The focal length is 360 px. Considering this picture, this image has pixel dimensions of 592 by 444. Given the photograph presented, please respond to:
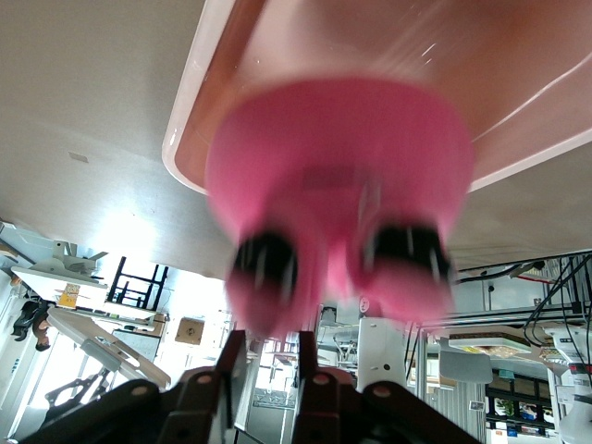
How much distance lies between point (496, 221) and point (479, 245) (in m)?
0.122

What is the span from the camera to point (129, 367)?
610 mm

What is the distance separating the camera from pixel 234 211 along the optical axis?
0.230m

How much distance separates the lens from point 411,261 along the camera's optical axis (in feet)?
0.595

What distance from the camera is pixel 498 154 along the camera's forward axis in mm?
277

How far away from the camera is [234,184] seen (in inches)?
9.00

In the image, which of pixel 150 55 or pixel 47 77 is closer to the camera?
pixel 150 55

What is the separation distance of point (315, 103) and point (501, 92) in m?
0.174

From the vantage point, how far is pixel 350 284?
7.74 inches

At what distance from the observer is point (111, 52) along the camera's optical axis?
1.344 feet

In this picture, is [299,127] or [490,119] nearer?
[299,127]

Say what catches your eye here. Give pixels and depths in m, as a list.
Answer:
- toy (342, 185): 0.208 m

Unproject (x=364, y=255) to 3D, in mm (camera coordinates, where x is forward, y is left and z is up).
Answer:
(192, -36, -17)

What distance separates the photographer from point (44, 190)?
83.7 cm

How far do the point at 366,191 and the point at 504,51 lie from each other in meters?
0.205

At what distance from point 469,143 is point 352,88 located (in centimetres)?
9.0

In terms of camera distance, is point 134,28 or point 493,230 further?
point 493,230

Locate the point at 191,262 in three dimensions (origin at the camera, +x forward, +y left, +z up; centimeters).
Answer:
(127.0, 38.1, -13.8)
